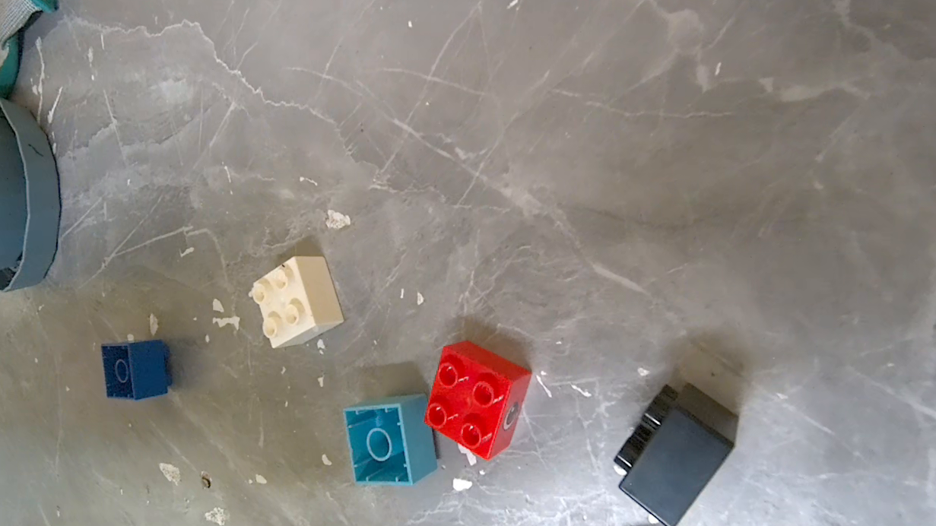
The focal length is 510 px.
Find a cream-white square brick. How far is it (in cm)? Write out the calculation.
Location: (296, 297)
Opposite edges: (262, 313), (333, 287)
Span in the image = √((333 - 262)² + (313 - 287)²) = 76 px
Real span ≈ 3.6 cm
Distance from the camera = focal length · real span / span in the image = 510 · 3.6 / 76 = 24.2 cm
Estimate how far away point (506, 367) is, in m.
0.20
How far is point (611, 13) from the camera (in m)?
0.18
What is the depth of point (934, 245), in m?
0.15
